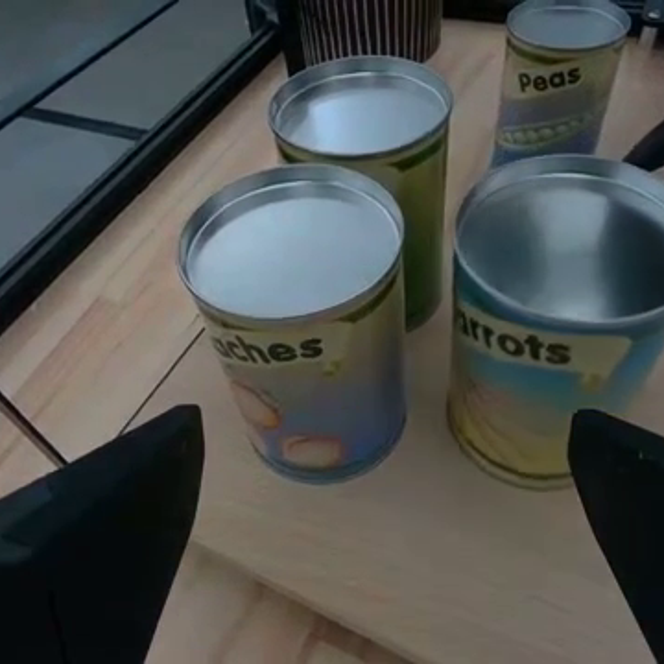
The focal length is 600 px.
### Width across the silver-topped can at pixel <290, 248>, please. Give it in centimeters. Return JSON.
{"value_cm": 5.8}

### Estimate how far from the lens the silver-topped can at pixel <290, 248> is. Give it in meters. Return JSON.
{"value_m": 0.177}

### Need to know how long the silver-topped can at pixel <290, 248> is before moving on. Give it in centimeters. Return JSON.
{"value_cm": 11.6}

